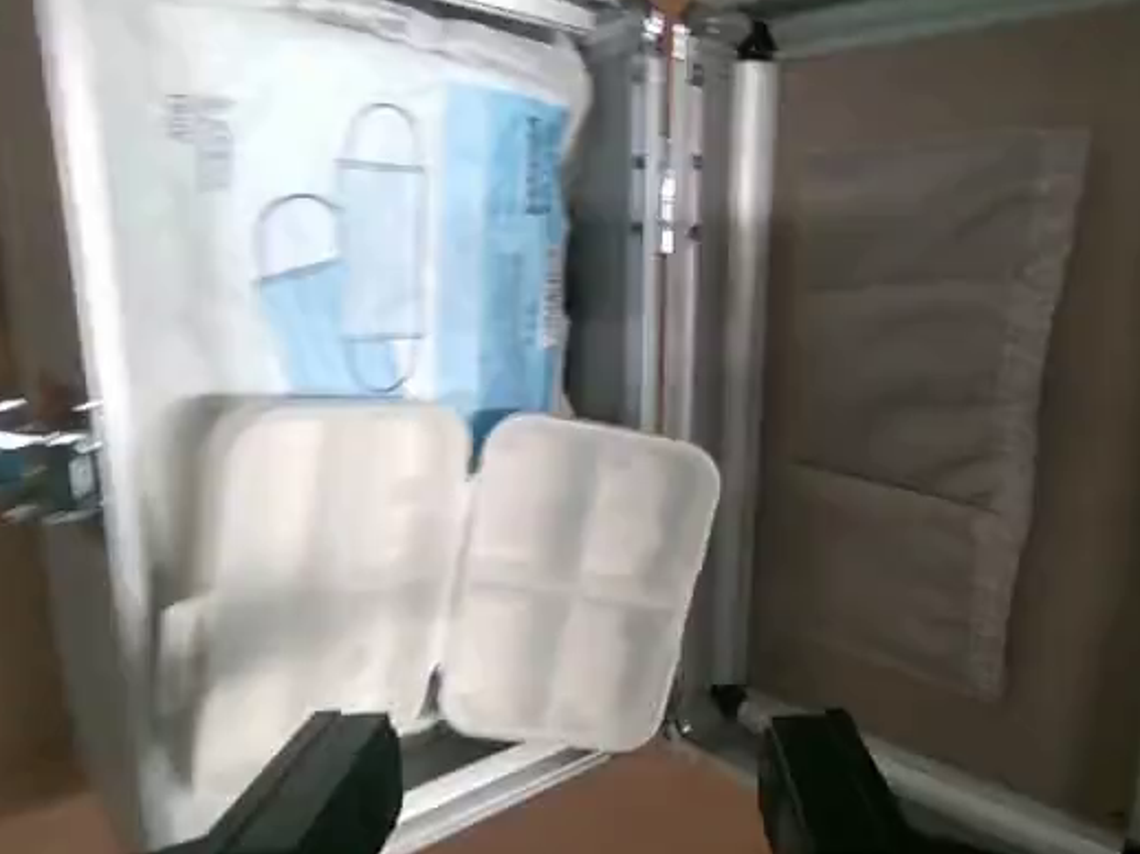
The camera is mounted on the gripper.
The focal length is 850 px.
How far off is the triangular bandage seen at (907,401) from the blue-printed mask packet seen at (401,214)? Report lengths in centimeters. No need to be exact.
15 cm
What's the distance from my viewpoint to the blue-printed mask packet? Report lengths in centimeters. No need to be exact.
23 cm
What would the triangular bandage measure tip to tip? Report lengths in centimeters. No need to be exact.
16 cm
